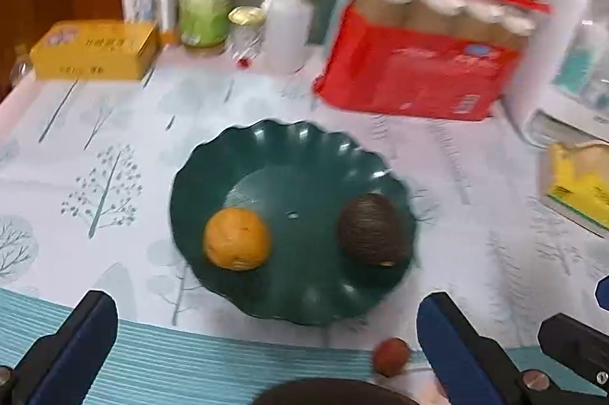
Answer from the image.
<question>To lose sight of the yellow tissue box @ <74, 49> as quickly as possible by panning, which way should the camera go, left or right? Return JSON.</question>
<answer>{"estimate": "right"}</answer>
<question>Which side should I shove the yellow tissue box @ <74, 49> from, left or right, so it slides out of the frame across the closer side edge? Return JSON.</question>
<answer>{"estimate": "right"}</answer>
